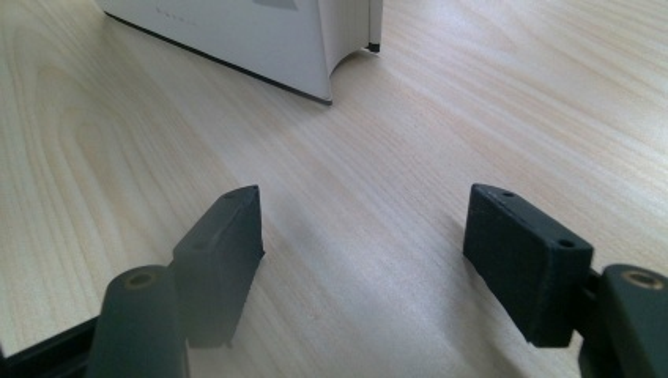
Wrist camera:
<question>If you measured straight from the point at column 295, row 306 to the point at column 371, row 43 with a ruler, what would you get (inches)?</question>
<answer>I get 4.5 inches.</answer>
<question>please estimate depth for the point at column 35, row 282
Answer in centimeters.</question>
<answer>Its depth is about 10.9 centimeters.</answer>
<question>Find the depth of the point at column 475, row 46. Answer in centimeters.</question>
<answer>Roughly 15.6 centimeters.</answer>
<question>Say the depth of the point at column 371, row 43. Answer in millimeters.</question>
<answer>It's roughly 152 millimeters from the lens.</answer>
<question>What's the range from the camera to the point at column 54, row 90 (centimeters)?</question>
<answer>It's about 15.6 centimeters away.</answer>
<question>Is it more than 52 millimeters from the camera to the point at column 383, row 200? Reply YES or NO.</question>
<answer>YES</answer>
